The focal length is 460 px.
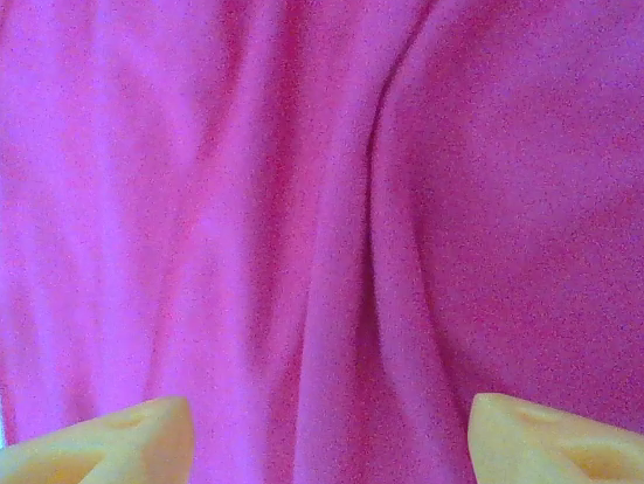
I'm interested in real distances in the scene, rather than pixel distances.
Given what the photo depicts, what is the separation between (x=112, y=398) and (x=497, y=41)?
0.666ft

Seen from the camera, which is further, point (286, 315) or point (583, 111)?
point (286, 315)

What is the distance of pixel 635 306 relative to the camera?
0.101 m

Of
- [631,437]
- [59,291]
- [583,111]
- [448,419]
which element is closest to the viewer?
[631,437]

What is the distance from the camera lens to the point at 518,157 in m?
0.105

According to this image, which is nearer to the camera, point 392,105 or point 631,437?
point 631,437

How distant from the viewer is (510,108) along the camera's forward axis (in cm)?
10.4

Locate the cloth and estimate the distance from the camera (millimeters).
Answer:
[362, 174], 124 millimeters

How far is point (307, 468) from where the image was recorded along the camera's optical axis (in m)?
0.154

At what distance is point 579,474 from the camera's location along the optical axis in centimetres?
6.1

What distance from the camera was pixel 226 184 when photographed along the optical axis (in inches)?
5.72

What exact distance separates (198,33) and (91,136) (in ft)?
0.205

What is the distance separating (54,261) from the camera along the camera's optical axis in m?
0.200

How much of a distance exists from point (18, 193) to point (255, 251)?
126 millimetres

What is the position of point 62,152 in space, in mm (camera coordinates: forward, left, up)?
(179, 102, 35)

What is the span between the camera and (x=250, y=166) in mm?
140

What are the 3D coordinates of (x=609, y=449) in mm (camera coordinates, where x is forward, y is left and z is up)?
(69, -44, -32)

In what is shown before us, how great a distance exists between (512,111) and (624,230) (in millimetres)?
36
